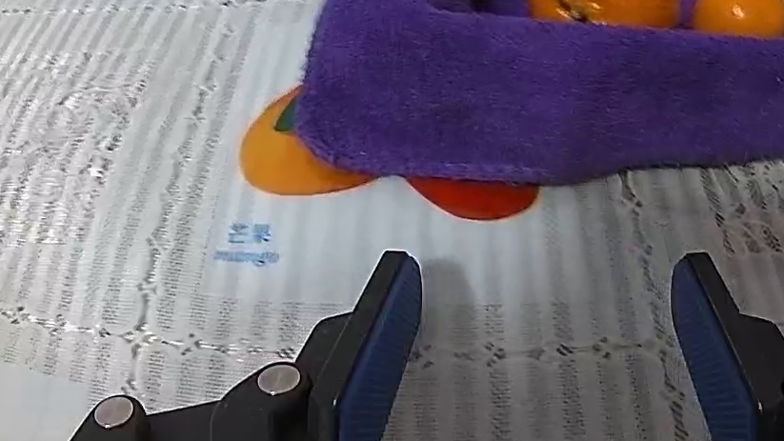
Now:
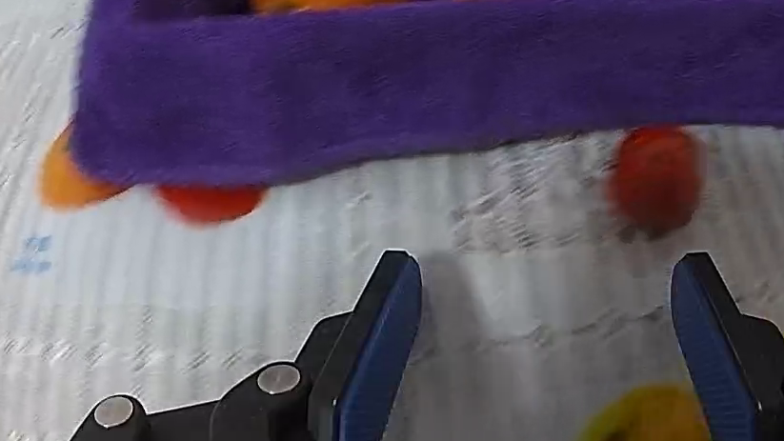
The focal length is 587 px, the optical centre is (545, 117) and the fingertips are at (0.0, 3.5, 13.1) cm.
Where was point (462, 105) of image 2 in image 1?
[731, 125]
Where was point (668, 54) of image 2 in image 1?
out of view
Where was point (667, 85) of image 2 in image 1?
out of view
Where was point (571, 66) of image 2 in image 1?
out of view
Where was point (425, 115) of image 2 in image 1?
[701, 131]
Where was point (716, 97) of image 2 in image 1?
out of view
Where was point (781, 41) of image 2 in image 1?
out of view
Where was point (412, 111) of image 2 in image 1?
[692, 127]
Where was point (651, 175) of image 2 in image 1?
out of view
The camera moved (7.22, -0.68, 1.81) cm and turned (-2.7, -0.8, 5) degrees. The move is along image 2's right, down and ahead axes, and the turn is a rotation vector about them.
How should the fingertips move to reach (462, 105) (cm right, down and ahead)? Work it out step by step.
In image 1: (731, 125)
Lens distortion: small
Without the rotation = (731, 125) rotated by (2.7, 0.8, -5) degrees = (739, 81)
Parallax in x = 739 − 462 = 277 px
Pixels from centre = 739 − 545 = 194 px
Depth = (focal length × move right − pixels from centre × move ahead) / parallax = (587 × 7.22 − 194 × 1.81) / 277 = (4238.14 − 351.14) / 277 = 3887 / 277 = 14.0 cm
Right of the camera = (x − centre x) × depth / focal length = (462 − 545) × 14.0 / 587 = -2.0 cm
Down from the camera = (y − centre y) × depth / focal length = (105 − 117) × 14.0 / 587 = -0.3 cm
From the fingertips = (right, down, depth) − fingertips = (-2.0, -0.3, 14.0) − (0.0, 3.5, 13.1) = (-2.0, -3.8, 0.9) cm
Between the fingers? no
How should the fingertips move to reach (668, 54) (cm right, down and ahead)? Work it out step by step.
In image 1: out of view, so can't triangulate
Depth ≈ 14.3 cm
Right of the camera = (x − centre x) × depth / focal length = (668 − 545) × 14.3 / 587 = 3.0 cm
Down from the camera = (y − centre y) × depth / focal length = (54 − 117) × 14.3 / 587 = -1.5 cm
From the fingertips = (right, down, depth) − fingertips = (3.0, -1.5, 14.3) − (0.0, 3.5, 13.1) = (3.0, -5.0, 1.2) cm
Between the fingers? no
